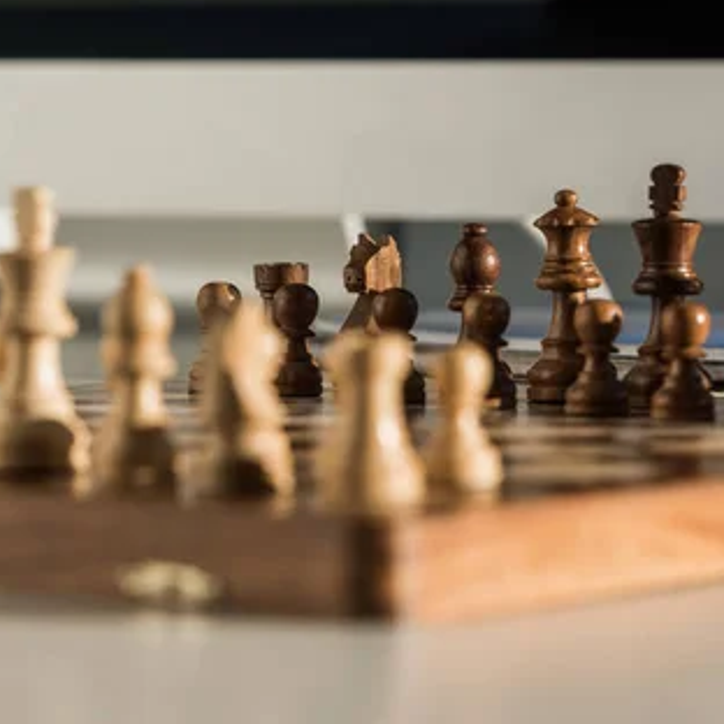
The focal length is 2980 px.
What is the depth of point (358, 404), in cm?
57.3
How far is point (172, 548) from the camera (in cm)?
55.6
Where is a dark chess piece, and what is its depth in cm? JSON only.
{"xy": [662, 277], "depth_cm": 81.2}
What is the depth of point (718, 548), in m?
0.593
